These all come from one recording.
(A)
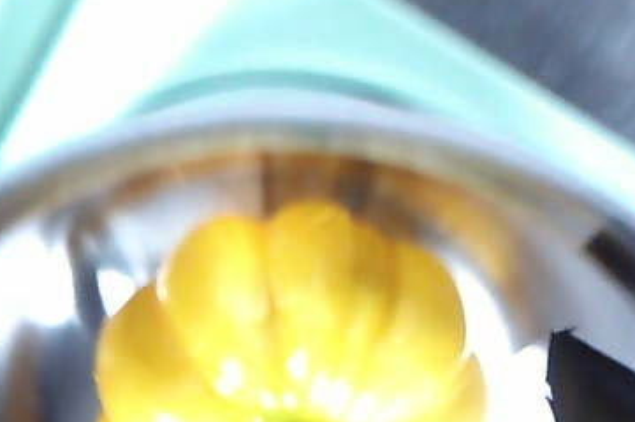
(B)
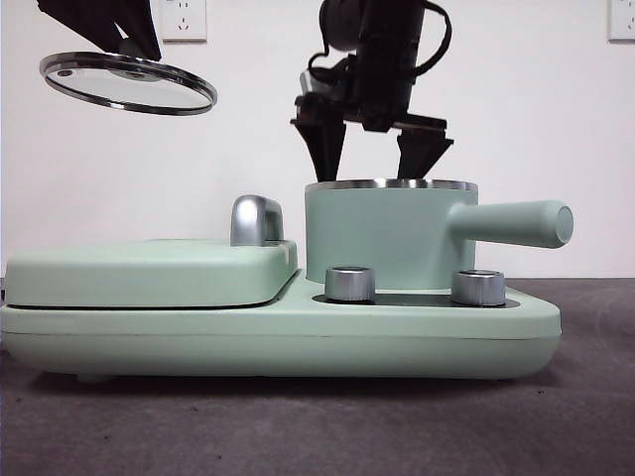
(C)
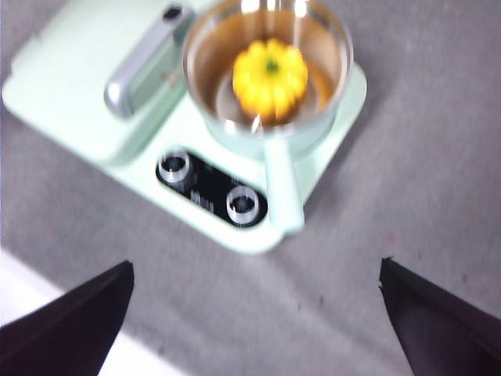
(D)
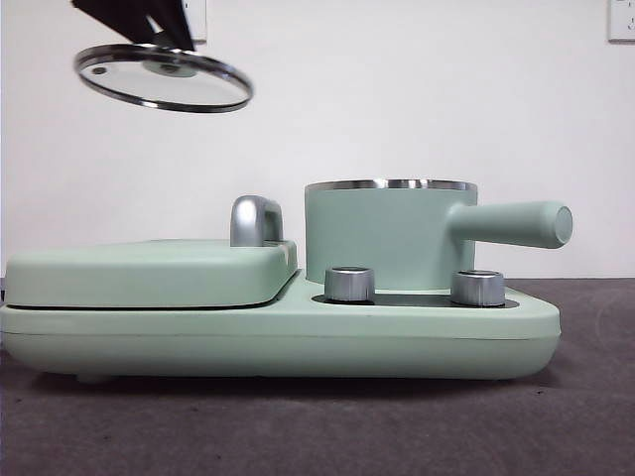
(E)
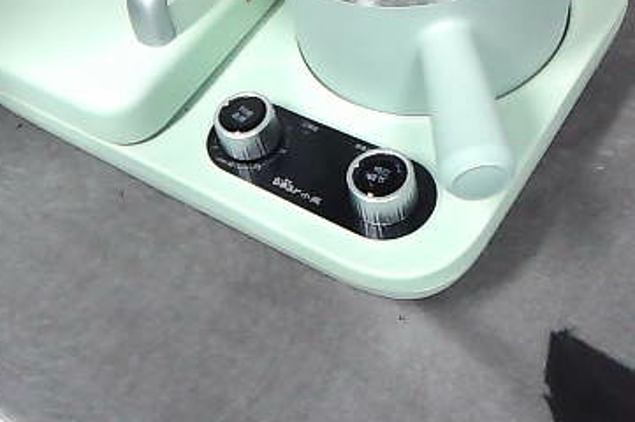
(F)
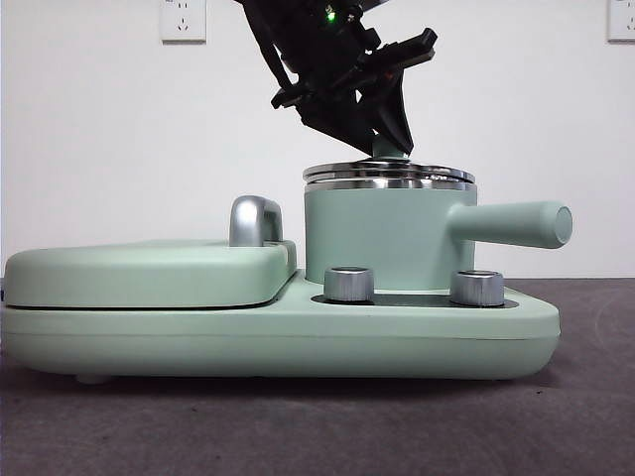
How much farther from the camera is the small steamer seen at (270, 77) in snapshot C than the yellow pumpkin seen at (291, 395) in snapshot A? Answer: 21.5 cm.
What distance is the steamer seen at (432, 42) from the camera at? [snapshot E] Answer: 36.7 cm.
